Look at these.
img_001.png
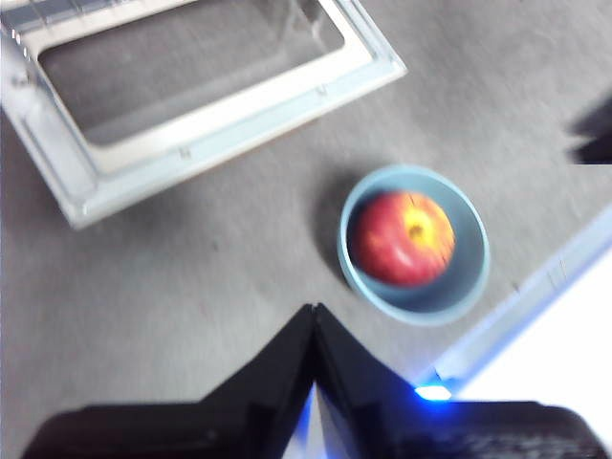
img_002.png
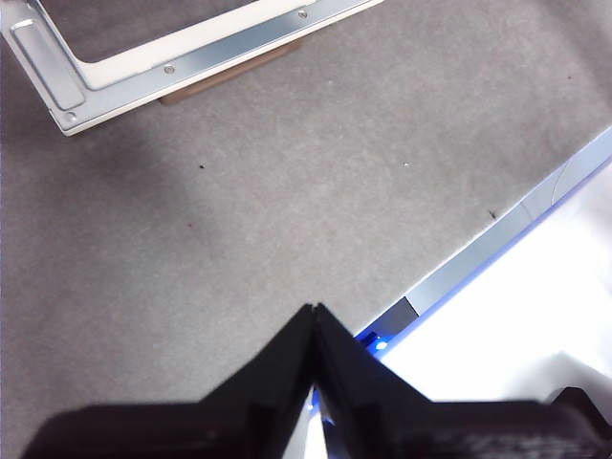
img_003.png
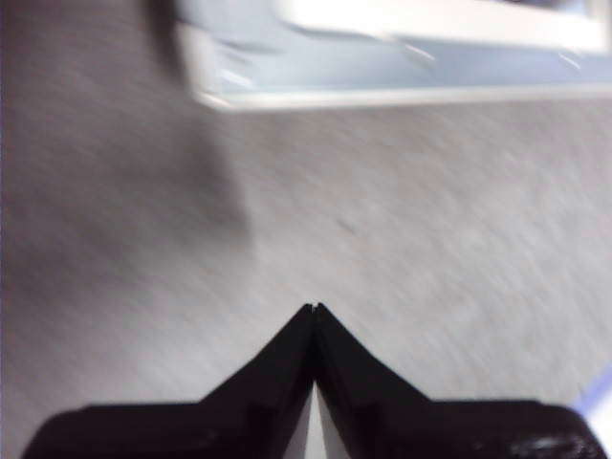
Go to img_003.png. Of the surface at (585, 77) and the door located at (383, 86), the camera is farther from the surface at (585, 77).
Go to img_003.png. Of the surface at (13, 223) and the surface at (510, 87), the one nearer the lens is the surface at (13, 223).
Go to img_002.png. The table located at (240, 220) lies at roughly 35cm from the camera.
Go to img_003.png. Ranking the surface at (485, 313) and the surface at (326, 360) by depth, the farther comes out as the surface at (485, 313).
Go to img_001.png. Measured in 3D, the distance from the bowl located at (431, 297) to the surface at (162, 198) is 22cm.
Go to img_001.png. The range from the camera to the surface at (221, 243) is 34cm.
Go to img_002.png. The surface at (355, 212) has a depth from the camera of 38cm.
